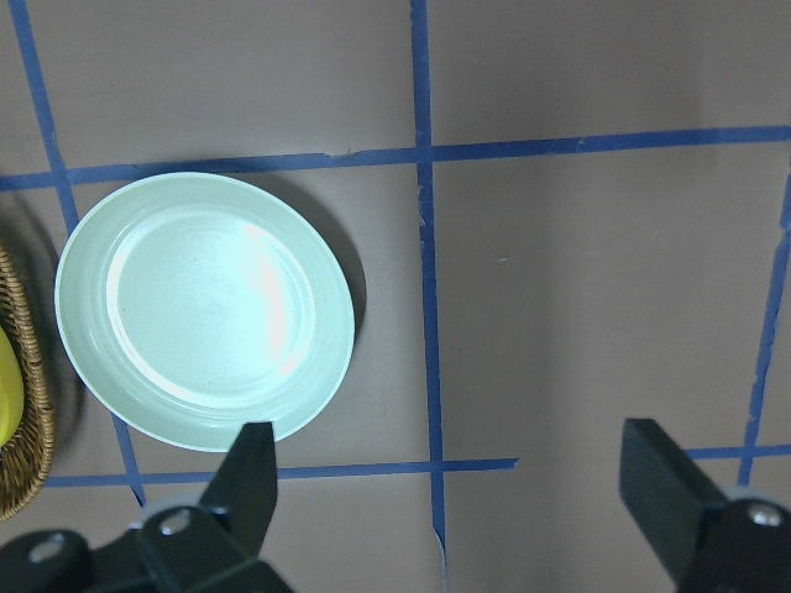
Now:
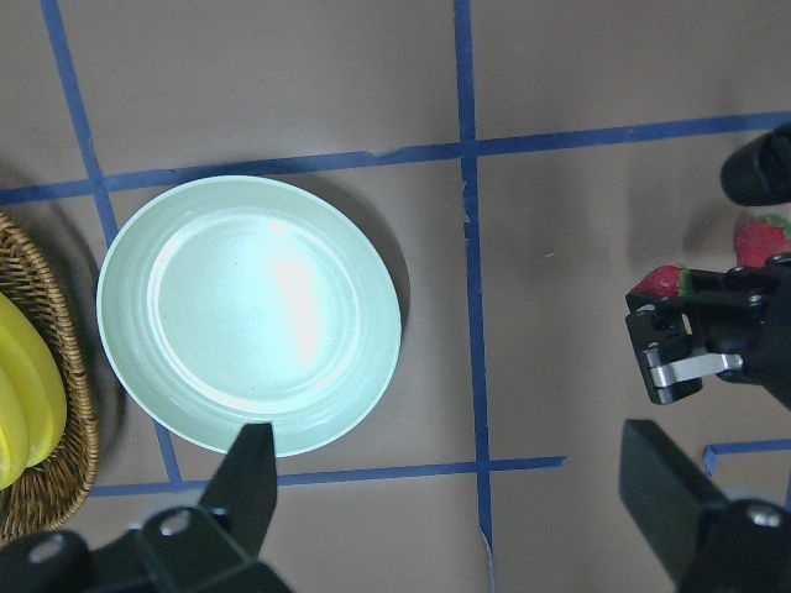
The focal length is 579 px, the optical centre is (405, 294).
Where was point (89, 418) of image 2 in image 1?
[45, 407]
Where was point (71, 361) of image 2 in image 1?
[27, 350]
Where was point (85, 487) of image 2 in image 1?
[40, 476]
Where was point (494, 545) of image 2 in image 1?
[447, 545]
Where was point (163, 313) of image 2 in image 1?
[122, 305]
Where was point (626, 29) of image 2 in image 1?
[577, 43]
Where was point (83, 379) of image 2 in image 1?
[39, 368]
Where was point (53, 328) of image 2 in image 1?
[12, 316]
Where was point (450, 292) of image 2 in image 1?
[405, 293]
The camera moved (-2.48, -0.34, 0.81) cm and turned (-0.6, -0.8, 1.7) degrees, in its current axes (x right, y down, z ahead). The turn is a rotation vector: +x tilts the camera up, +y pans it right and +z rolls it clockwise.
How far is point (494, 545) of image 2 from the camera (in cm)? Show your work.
Match in image 1: (447, 545)
Lens distortion: small
Without the rotation = (447, 545) rotated by (0.6, 0.8, -1.7) degrees = (462, 537)
Shift in x = 462 - 494 = -32 px
Pixels from centre = 462 - 405 = 57 px
Depth = (focal length * move right - pixels from centre * move ahead) / shift = (579 * (-2.48) - 57 * 0.81) / (-32) = (-1435.92 - 46.17) / (-32) = -1482.09 / (-32) = 46.3 cm
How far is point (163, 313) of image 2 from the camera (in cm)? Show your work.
Match in image 1: (122, 305)
Lens distortion: small
Without the rotation = (122, 305) rotated by (0.6, 0.8, -1.7) degrees = (132, 307)
Shift in x = 132 - 163 = -31 px
Pixels from centre = 132 - 405 = -273 px
Depth = (focal length * move right - pixels from centre * move ahead) / shift = (579 * (-2.48) - (-273) * 0.81) / (-31) = (-1435.92 - (-221.13)) / (-31) = -1214.79 / (-31) = 39.2 cm
